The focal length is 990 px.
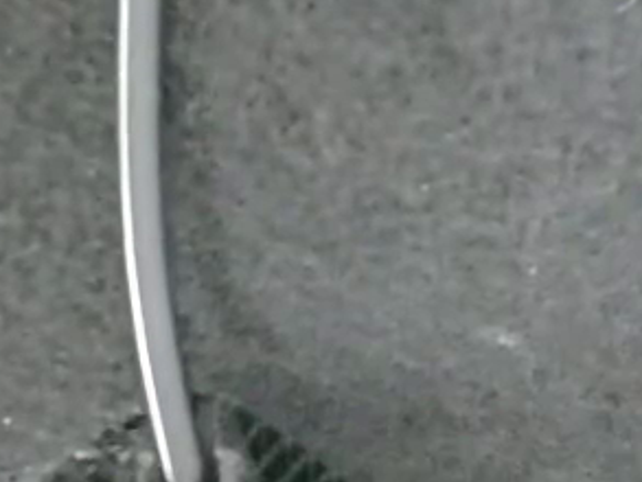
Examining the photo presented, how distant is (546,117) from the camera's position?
10.9 cm

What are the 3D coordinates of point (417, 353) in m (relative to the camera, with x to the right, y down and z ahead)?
(0.011, 0.013, 0.117)

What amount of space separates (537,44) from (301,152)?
27 millimetres

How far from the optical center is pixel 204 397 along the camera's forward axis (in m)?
0.117

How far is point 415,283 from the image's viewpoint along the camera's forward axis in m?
0.114

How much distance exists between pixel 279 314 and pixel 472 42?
36 mm

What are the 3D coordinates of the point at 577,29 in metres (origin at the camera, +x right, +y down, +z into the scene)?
(0.026, -0.022, 0.106)

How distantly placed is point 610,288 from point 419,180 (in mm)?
26

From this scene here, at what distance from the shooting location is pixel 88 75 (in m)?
0.103

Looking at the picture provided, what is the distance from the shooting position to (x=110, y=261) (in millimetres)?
110

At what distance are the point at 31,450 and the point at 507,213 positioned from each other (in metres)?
0.062

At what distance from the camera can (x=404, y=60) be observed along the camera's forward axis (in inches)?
4.14

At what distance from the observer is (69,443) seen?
117mm

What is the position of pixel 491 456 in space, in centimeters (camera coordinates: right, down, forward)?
(2.1, 2.6, 12.2)

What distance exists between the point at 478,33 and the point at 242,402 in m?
0.050

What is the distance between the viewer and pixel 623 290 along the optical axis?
11.6 centimetres

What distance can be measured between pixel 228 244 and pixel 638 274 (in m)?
0.047

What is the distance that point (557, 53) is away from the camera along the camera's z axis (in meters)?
0.106
